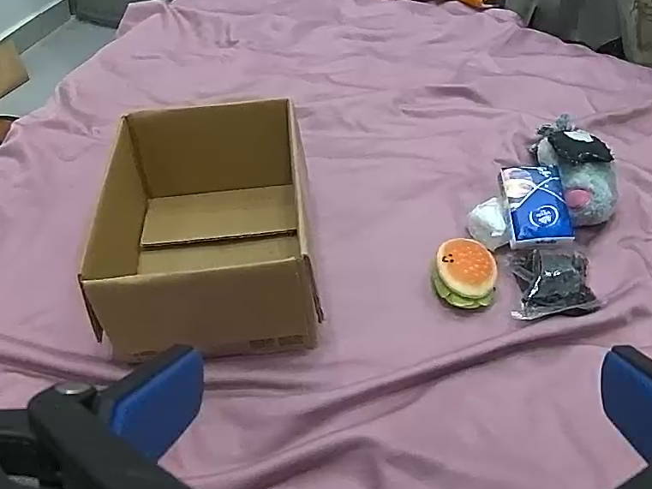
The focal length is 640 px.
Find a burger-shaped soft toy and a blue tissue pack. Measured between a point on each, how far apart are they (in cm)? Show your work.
Burger-shaped soft toy: pixel (464, 272), depth ≈ 48.4 cm
Blue tissue pack: pixel (535, 206), depth ≈ 51.6 cm
Offset across the image ≈ 7.9 cm
Depth offset = 51.6 − 48.4 = 3.2 cm
Straight-line distance = √(offset across the image² + depth offset²) = √(7.9² + 3.2²) = 8.5 cm
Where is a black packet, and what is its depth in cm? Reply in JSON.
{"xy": [553, 283], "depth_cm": 48.7}
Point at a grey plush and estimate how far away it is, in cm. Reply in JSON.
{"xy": [578, 176], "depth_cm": 53.7}
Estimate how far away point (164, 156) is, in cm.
54.5
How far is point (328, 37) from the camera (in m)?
0.79
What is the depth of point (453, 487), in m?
0.38
